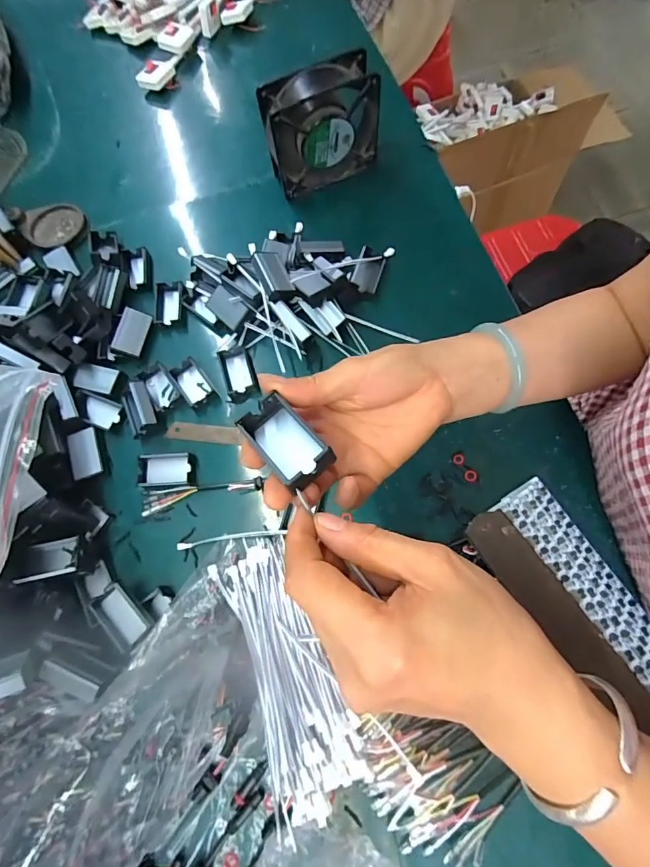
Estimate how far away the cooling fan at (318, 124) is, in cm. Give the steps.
Endpoints: (267, 145), (380, 103)
Physical size ≈ 13.3 cm
Size in pixels = √((380 − 267)² + (145 − 103)²) = 121 px
Focal length ≈ 440 px
Depth = focal length × physical size / size in pixels = 440 × 13.3 / 121 = 48.4 cm
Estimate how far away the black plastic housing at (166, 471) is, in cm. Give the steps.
Endpoints: (139, 471), (194, 468)
Physical size ≈ 5.4 cm
Size in pixels = √((194 − 139)² + (471 − 468)²) = 55 px
Depth = focal length × physical size / size in pixels = 440 × 5.4 / 55 = 43.2 cm
